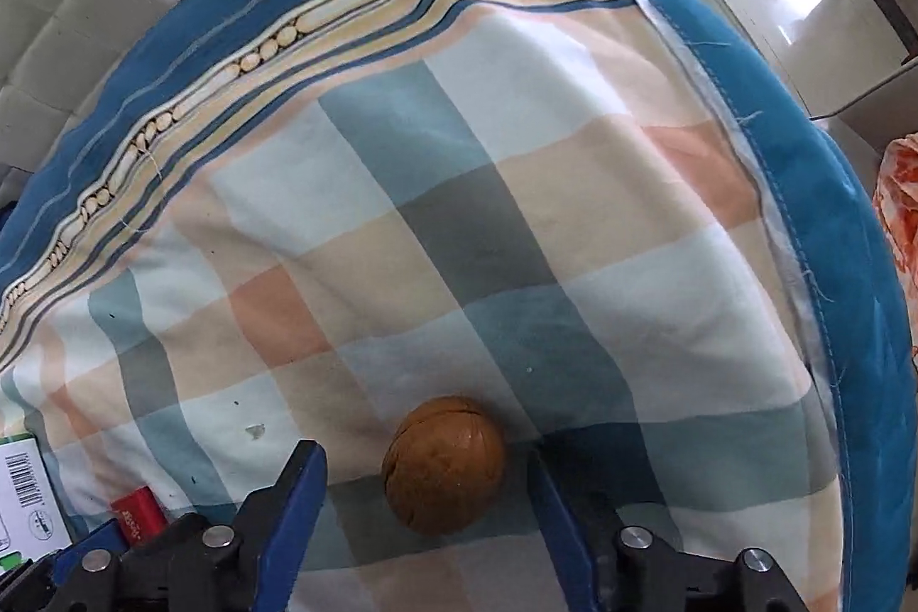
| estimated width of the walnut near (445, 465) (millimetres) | 29 |
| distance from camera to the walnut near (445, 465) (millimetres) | 96 |
